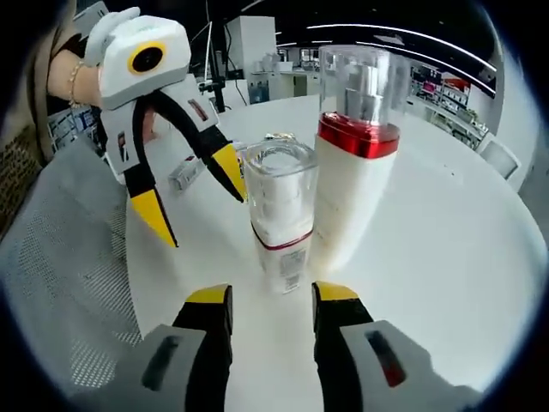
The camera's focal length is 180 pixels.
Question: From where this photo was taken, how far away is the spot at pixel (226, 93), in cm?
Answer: 167.4 cm.

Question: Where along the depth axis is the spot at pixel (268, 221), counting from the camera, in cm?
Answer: 7.7 cm.

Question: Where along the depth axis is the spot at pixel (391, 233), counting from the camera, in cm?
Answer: 17.4 cm.

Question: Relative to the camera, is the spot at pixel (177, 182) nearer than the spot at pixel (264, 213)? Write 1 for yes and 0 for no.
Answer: 0

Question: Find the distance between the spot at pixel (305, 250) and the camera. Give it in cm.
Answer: 9.9 cm.

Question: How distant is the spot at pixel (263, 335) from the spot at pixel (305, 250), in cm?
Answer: 8.2 cm.

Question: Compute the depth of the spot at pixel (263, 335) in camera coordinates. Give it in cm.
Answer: 11.5 cm.

